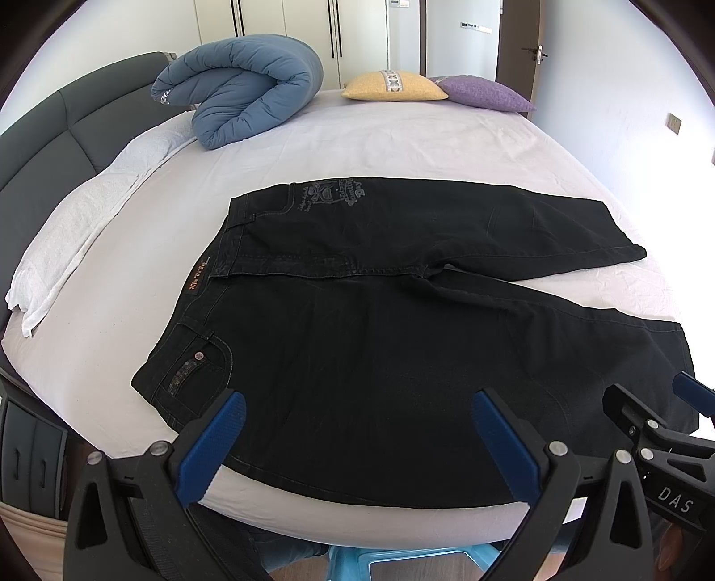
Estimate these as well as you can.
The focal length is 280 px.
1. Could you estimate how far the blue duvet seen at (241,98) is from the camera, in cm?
That's 70.2 cm.
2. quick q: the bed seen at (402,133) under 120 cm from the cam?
Yes
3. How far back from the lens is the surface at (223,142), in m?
Around 0.731 m.
